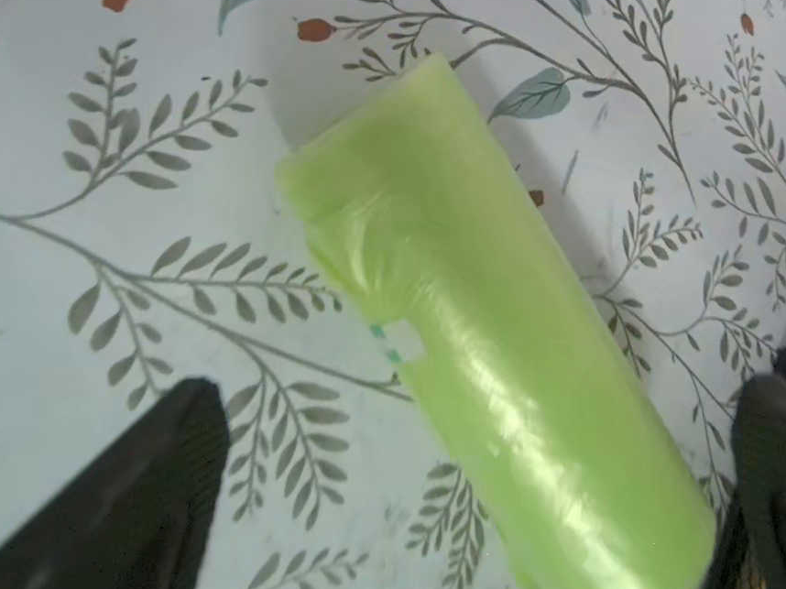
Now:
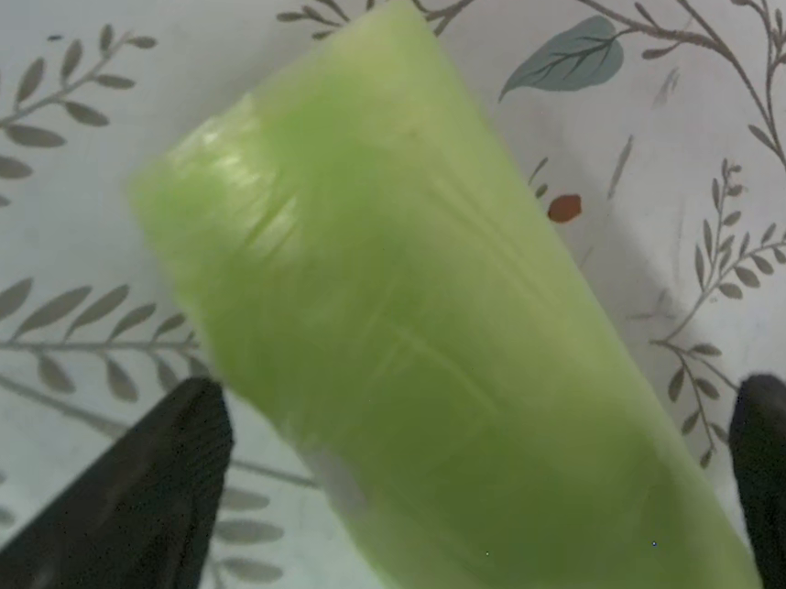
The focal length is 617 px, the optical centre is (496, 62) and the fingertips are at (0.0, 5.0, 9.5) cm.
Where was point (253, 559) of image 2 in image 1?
[329, 434]
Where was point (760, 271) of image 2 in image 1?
[669, 248]
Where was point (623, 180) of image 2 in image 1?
[572, 181]
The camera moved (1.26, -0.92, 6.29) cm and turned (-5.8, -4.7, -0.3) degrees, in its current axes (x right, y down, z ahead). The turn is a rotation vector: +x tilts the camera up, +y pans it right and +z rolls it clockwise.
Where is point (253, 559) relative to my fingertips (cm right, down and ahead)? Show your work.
In image 1: (329, 434)
Lens distortion: small
With the camera's turn undone = (329, 434) rotated by (5.8, 4.7, 0.3) degrees = (388, 347)
Shift in y = 347 - 559 = -212 px
Pixels from centre = 347 - 62 = 285 px
Depth = (focal length · move down - pixels from centre · move ahead) / shift = (617 · (-0.92) - 285 · 6.29) / (-212) = (-567.64 - 1792.65) / (-212) = -2360.29 / (-212) = 11.1 cm
Right of the camera ≈ -4.3 cm
Down from the camera ≈ 8.4 cm
Offset = (right, down, depth) - fingertips = (-4.3, 8.4, 11.1) - (0.0, 5.0, 9.5) = (-4.3, 3.4, 1.6) cm
Between the fingers? no
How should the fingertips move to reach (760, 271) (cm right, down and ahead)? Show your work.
In image 1: (669, 248)
Lens distortion: small
With the camera's turn undone = (669, 248) rotated by (5.8, 4.7, 0.3) degrees = (719, 187)
Shift in y = 187 - 271 = -84 px
Pixels from centre = 187 - 62 = 125 px
Depth = (focal length · move down - pixels from centre · move ahead) / shift = (617 · (-0.92) - 125 · 6.29) / (-84) = (-567.64 - 786.25) / (-84) = -1353.89 / (-84) = 16.1 cm
Right of the camera ≈ 7.0 cm
Down from the camera ≈ 5.2 cm
Offset = (right, down, depth) - fingertips = (7.0, 5.2, 16.1) - (0.0, 5.0, 9.5) = (7.0, 0.2, 6.6) cm
Between the fingers? no
